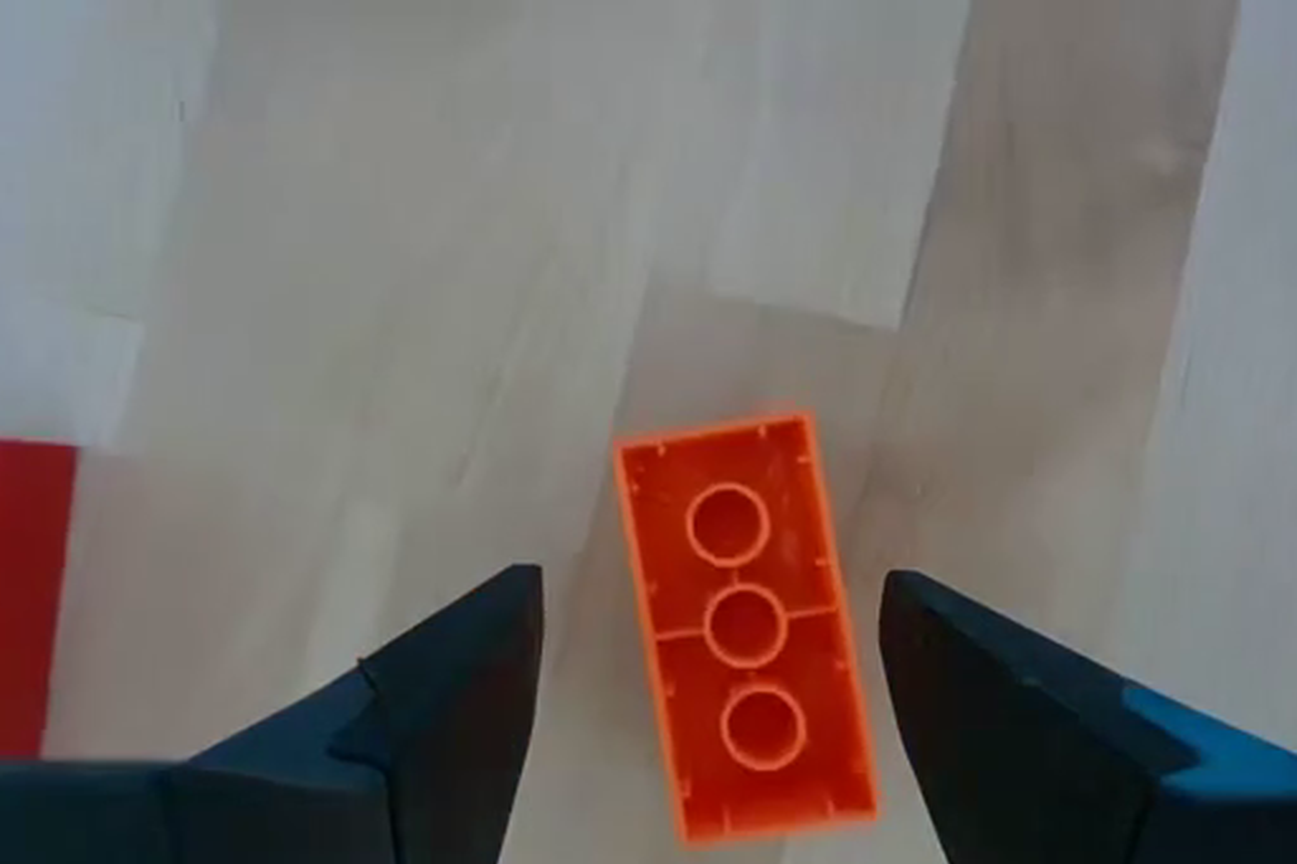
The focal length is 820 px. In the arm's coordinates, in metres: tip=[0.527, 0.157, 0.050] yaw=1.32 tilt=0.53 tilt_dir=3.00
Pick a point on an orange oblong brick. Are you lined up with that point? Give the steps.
Orange oblong brick: pixel (740, 629)
Going straight down, the gripper lands at: (714, 608)
Gap right in the image ≈ 0.004 m
Gap up in the image ≈ -0.003 m
Image right, in the arm's axes = (cos(yaw), sin(yaw)) = (cos(1.32), sin(1.32)) = (0.248, 0.969)
Image up, in the arm's axes = (-sin(yaw), cos(yaw)) = (-0.969, 0.248)
Move = gap right * image right + gap up * image up = 0.004 * (0.248, 0.969) + (-0.003) * (-0.969, 0.248) = (0.004, 0.003) m
Goal = tip + move = (0.527, 0.157) + (0.004, 0.003) = (0.531, 0.160) m
Length of the move = sqrt(0.004^2 + 0.003^2) = 0.005 m
Lined up (within 0.02 m)? 0.005 < 0.02, so yes
